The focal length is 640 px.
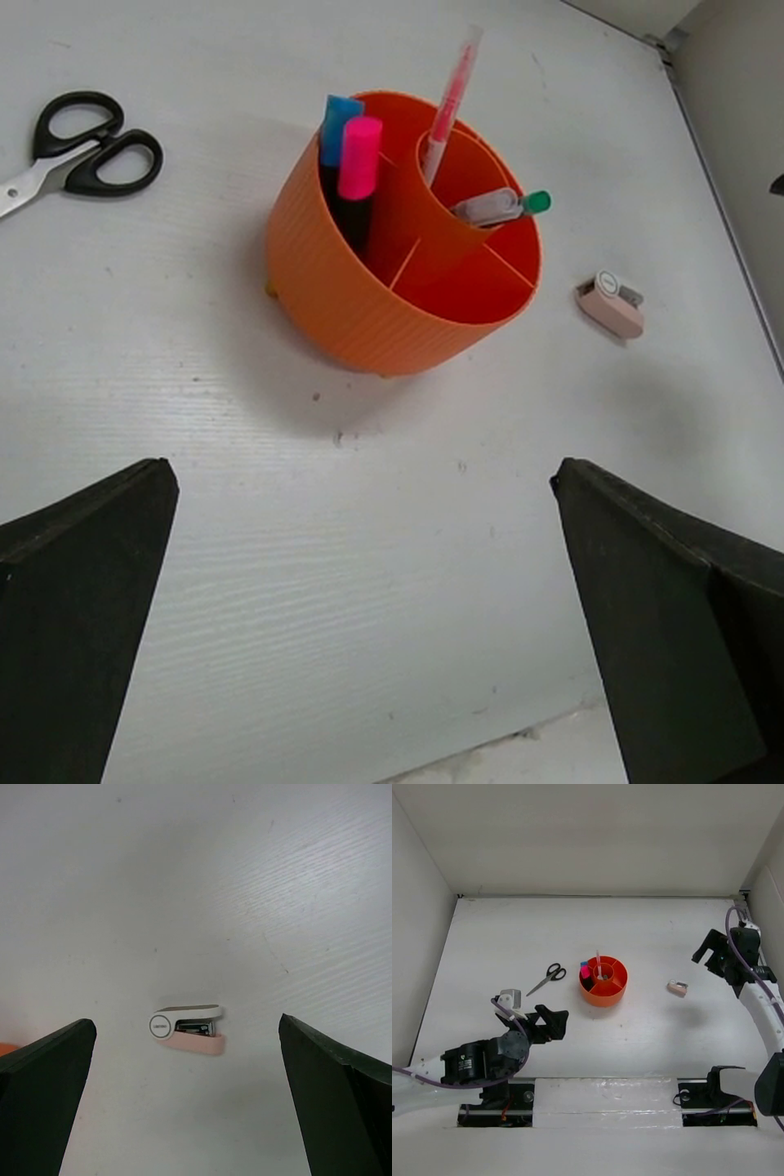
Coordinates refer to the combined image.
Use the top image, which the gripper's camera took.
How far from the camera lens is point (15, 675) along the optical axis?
0.085 metres

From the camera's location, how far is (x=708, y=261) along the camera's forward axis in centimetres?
69.7

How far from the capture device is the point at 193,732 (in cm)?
28.2

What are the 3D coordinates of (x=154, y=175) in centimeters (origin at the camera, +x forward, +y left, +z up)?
(36.4, 13.6, 12.4)

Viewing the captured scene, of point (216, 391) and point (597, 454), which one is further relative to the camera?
point (597, 454)

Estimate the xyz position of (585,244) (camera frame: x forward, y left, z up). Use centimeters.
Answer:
(58.1, -17.6, 13.4)

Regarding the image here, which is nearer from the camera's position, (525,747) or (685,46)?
(525,747)

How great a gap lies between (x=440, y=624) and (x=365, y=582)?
0.054m

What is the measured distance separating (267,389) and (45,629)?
10.70 inches

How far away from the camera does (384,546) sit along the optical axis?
36.6cm

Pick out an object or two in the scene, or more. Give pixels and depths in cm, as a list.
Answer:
- pink pen [453, 95]: 30.8 cm
- pink-capped highlighter [358, 160]: 30.1 cm
- blue-capped highlighter [337, 127]: 30.7 cm

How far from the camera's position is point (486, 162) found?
35.0 centimetres

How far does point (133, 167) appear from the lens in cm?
36.4

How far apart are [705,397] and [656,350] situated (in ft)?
0.231

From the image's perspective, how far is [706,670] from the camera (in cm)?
8.1

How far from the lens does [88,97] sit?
359 mm

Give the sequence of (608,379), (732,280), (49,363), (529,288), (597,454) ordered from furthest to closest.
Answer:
(732,280), (608,379), (597,454), (529,288), (49,363)

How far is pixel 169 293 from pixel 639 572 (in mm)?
308
